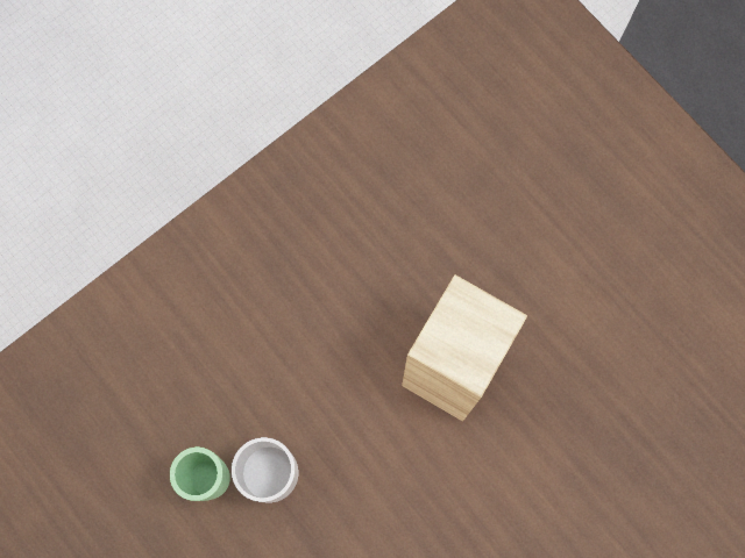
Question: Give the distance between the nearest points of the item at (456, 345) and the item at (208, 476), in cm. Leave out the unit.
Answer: 12.5

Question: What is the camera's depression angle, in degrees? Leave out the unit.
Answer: 77

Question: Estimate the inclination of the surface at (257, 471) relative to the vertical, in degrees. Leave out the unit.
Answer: 90

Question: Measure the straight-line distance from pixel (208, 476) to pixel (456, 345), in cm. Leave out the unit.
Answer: 20.9

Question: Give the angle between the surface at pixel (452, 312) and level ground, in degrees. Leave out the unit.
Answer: 0

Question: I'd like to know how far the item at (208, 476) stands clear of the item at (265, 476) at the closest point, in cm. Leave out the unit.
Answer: 0.4

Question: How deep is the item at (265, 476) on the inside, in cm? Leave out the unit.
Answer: 3.9

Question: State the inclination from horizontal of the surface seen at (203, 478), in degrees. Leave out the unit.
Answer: 0

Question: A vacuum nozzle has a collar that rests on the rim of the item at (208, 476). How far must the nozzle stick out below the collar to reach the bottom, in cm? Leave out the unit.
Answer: 4.9

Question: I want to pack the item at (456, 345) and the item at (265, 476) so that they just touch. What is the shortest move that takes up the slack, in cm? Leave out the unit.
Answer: 8.5

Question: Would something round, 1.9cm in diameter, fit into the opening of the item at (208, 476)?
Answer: Yes.

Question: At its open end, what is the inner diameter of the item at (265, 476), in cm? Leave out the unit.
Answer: 3.5

